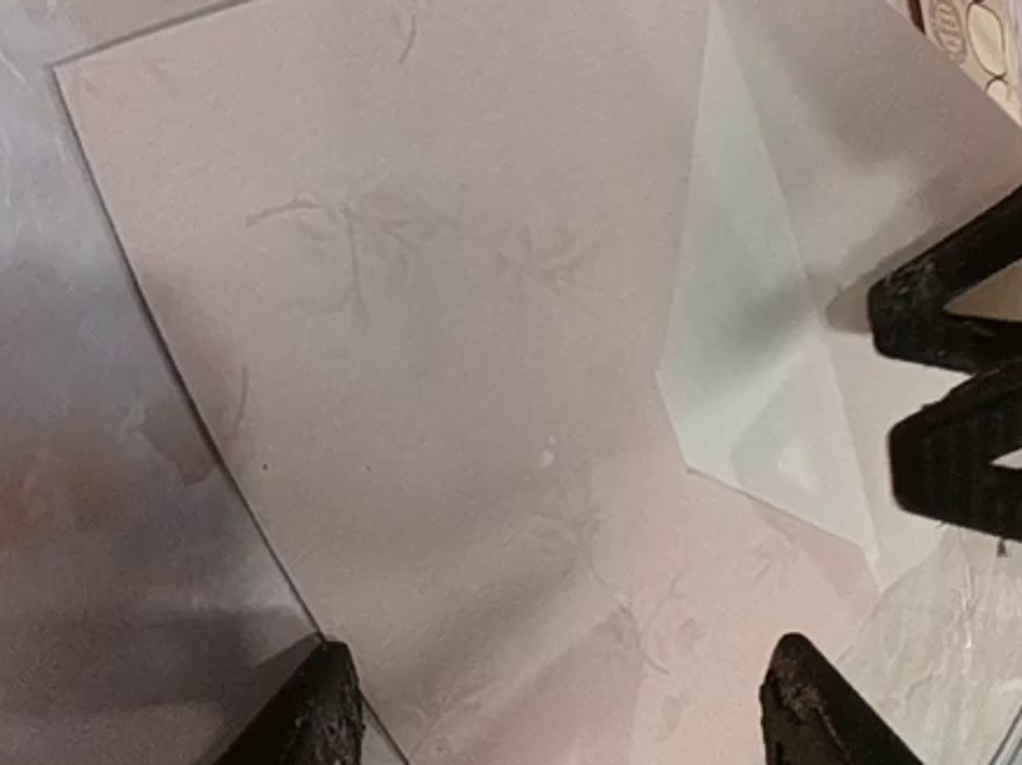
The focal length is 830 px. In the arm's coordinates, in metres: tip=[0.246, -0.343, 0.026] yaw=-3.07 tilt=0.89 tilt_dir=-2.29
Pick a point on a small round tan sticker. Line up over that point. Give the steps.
Small round tan sticker: at (946, 24)
Spot straight below the gripper: (469, 641)
Error right in the image ≈ 0.182 m
Error up in the image ≈ 0.142 m
Image right, in the arm's axes = (cos(yaw), sin(yaw)) = (cos(-3.07), sin(-3.07)) = (-0.997, -0.072)
Image up, in the arm's axes = (-sin(yaw), cos(yaw)) = (0.072, -0.997)
Move = error right · image right + error up · image up = 0.182 · (-0.997, -0.072) + 0.142 · (0.072, -0.997) = (-0.171, -0.155) m
New position = tip + move = (0.246, -0.343) + (-0.171, -0.155) = (0.075, -0.498) m
Distance to move = √((-0.171)² + (-0.155)²) = 0.231 m
Lined up already (within 0.02 m)? 0.231 ≥ 0.02, so no
